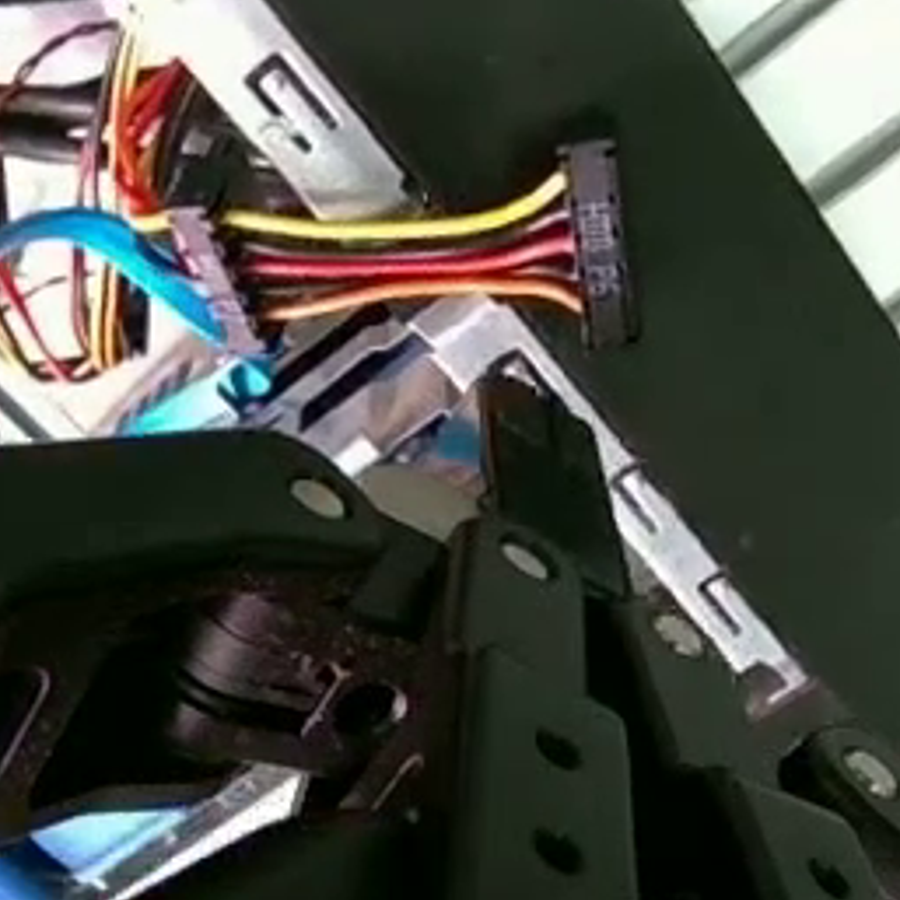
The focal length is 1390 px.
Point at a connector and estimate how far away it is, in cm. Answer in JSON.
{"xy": [590, 166], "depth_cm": 15.1}
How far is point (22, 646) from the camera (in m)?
0.09
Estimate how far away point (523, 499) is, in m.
0.14
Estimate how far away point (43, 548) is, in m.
0.09
